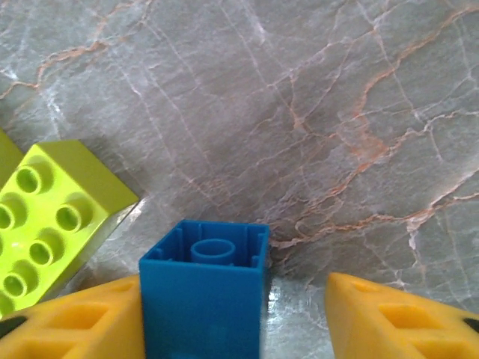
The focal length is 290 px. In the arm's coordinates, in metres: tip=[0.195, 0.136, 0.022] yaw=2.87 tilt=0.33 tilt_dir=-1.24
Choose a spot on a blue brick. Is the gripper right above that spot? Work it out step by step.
Blue brick: at (204, 298)
Spot straight below the gripper: (243, 287)
Gap right in the image ≈ -0.005 m
Gap up in the image ≈ 0.010 m (as if seen from straight overhead; perspective puts the point's pixel below the landing spot)
Image right, in the arm's axes = (cos(yaw), sin(yaw)) = (cos(2.87), sin(2.87)) = (-0.963, 0.268)
Image up, in the arm's axes = (-sin(yaw), cos(yaw)) = (-0.268, -0.963)
Move = gap right * image right + gap up * image up = -0.005 * (-0.963, 0.268) + 0.010 * (-0.268, -0.963) = (0.002, -0.011) m
New position = tip + move = (0.195, 0.136) + (0.002, -0.011) = (0.197, 0.125) m
Length of the move = sqrt(0.002^2 + (-0.011)^2) = 0.011 m
Lined up (within 0.02 m)? 0.011 < 0.02, so yes
